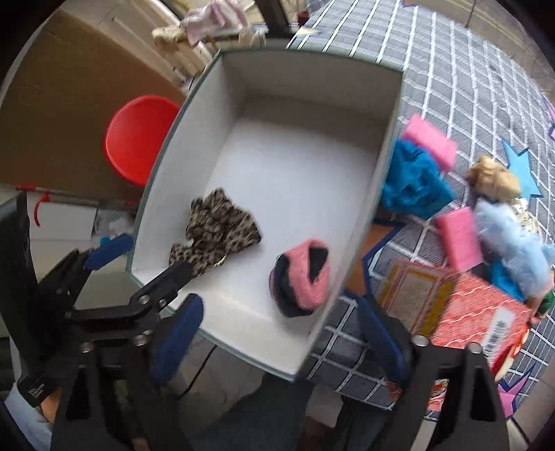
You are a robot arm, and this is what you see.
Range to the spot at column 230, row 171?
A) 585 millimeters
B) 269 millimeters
B
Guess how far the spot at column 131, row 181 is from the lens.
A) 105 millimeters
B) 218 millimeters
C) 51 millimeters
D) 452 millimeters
D
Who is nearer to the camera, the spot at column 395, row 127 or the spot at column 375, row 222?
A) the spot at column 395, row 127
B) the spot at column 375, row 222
A
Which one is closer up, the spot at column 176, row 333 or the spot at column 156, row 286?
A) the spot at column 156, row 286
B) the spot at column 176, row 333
B
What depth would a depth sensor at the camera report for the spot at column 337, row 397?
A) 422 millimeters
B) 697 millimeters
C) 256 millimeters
B
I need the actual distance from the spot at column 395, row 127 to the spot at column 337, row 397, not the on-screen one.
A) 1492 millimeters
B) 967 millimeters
B
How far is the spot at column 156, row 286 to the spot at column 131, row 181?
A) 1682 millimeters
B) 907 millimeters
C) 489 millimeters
C
